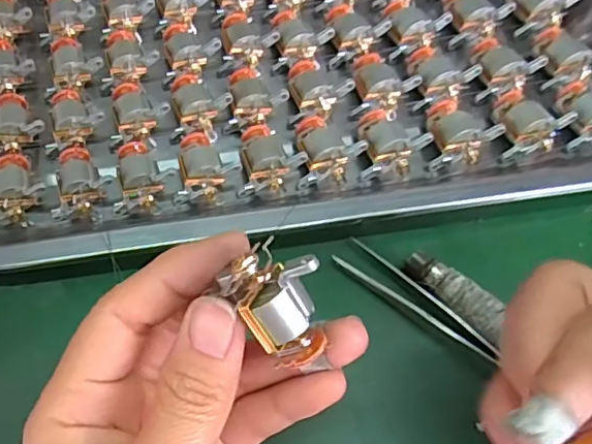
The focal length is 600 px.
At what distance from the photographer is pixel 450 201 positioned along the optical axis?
273 millimetres

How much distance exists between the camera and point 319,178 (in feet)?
0.91

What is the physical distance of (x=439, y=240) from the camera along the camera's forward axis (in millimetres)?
282

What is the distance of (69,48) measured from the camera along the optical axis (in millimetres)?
288

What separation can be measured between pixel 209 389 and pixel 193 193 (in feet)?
0.42

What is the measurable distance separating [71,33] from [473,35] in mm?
206

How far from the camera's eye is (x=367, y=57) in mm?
313

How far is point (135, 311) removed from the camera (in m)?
0.16

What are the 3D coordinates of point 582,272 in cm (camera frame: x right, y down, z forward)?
(8.0, 1.5, 19.1)

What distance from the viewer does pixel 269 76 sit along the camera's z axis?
320 mm

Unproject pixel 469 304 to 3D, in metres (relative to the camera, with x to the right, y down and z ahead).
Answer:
(0.065, 0.033, 0.251)

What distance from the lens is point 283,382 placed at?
0.576 ft

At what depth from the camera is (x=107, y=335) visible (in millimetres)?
158

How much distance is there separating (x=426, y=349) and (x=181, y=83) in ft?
0.54

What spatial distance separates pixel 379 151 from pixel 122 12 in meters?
0.15

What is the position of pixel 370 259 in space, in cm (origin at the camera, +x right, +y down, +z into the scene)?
(2.9, 1.6, 26.6)

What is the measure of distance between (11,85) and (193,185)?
10.6 cm

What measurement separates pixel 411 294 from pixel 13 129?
192 millimetres
